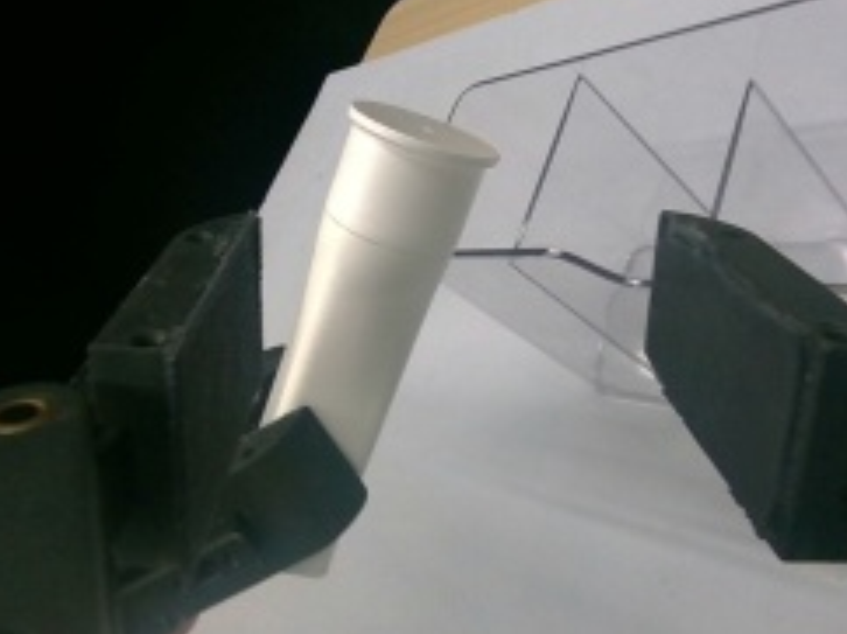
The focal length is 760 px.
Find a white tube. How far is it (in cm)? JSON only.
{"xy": [414, 162], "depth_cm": 13.2}
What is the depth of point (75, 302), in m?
1.18
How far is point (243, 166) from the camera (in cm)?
129.0
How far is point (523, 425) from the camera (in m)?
0.28
